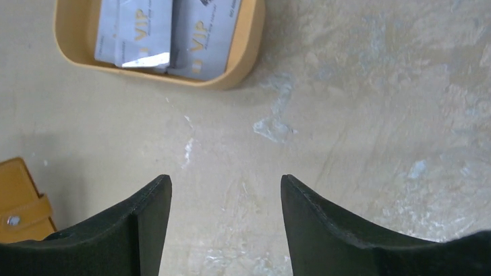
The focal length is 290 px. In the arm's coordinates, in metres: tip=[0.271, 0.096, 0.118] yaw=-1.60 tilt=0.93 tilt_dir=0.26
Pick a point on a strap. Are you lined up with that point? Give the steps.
Strap: at (29, 213)
Spot straight below the gripper: (270, 165)
Error right in the image ≈ -0.220 m
Error up in the image ≈ -0.048 m
Image right, in the arm's axes = (cos(yaw), sin(yaw)) = (cos(-1.60), sin(-1.60)) = (-0.029, -1.000)
Image up, in the arm's axes = (-sin(yaw), cos(yaw)) = (1.000, -0.029)
Move = error right * image right + error up * image up = -0.220 * (-0.029, -1.000) + (-0.048) * (1.000, -0.029) = (-0.042, 0.221) m
Goal = tip + move = (0.271, 0.096) + (-0.042, 0.221) = (0.229, 0.317) m
Length of the move = sqrt((-0.042)^2 + 0.221^2) = 0.225 m
Lined up (within 0.02 m)? 0.225 >= 0.02, so no
